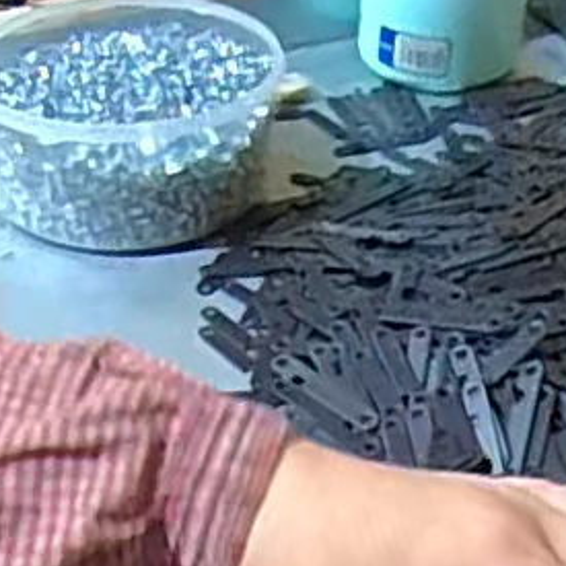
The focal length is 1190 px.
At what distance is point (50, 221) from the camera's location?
53.3cm

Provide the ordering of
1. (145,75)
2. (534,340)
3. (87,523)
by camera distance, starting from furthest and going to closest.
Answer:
(145,75), (534,340), (87,523)

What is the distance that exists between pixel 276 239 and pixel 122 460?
24.7 cm

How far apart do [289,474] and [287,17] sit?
0.451 metres

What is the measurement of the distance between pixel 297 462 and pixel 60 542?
0.223 ft

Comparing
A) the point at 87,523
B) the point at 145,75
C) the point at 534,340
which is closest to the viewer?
the point at 87,523

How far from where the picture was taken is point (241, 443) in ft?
1.069

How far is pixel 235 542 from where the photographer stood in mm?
315

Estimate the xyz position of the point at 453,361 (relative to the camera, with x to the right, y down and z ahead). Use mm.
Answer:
(62, 29, 448)

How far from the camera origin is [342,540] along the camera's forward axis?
314 millimetres

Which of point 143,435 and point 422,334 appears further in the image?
point 422,334

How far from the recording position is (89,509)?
0.304 m

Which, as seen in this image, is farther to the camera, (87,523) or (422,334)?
(422,334)

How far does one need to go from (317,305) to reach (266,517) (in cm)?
17.8

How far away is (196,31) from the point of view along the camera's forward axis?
1.944ft

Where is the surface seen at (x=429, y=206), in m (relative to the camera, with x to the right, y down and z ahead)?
(0.066, -0.035, 0.554)

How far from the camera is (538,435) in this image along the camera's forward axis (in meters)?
0.424

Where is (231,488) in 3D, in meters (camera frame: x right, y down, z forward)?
(-0.014, 0.055, 0.318)

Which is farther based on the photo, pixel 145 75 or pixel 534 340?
pixel 145 75

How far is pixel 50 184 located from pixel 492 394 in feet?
0.710

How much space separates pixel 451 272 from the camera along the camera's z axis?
495 millimetres

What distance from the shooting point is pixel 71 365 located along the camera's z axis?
0.337 meters

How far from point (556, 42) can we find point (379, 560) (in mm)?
490
